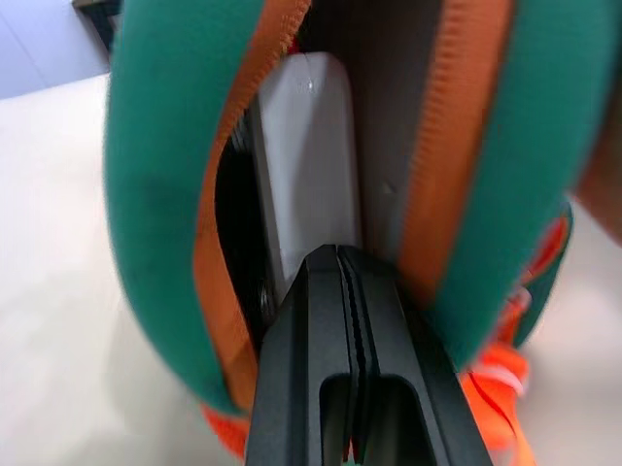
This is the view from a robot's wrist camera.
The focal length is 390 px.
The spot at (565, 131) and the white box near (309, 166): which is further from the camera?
The white box near (309, 166)

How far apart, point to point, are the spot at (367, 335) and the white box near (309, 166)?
3.9 cm

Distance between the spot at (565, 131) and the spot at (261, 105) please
5.3 cm

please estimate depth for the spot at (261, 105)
7.6 cm

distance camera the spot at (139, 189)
6.5 cm

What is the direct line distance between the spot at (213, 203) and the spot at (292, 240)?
2.3 cm

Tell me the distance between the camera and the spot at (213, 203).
7.0 cm

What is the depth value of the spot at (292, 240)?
8.8 cm

